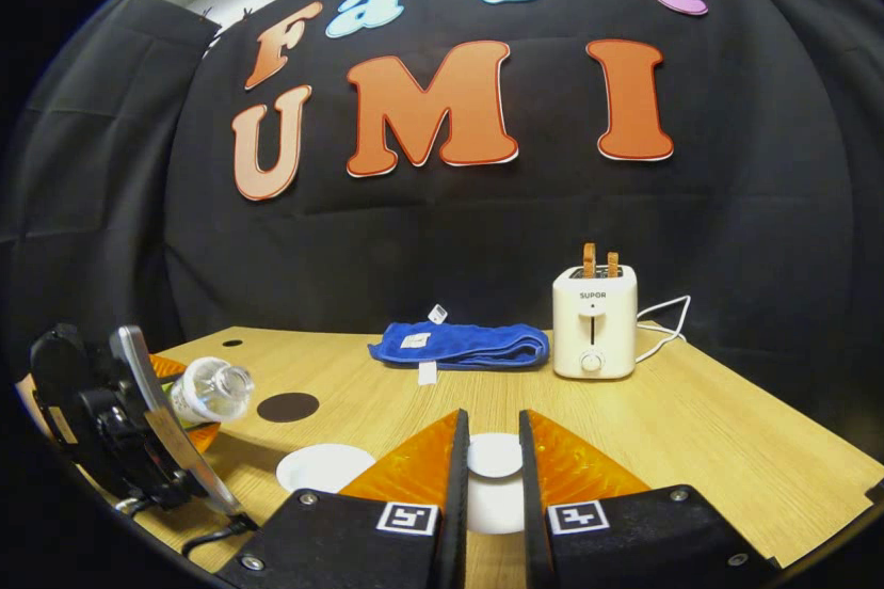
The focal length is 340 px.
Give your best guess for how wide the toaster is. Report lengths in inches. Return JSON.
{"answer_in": 4.4}

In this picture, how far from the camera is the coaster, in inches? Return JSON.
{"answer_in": 14.5}

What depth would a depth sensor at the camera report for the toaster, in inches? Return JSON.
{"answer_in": 16.3}

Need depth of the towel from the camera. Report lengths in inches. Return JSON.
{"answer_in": 22.0}

